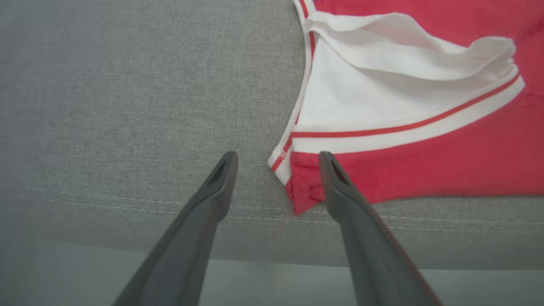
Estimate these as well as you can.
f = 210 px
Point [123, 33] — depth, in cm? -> 16.6
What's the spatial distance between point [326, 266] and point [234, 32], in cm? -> 18.9
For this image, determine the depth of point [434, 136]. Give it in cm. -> 14.1
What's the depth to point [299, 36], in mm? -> 164
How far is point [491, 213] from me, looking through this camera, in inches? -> 5.4
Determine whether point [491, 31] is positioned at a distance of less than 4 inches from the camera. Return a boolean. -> false
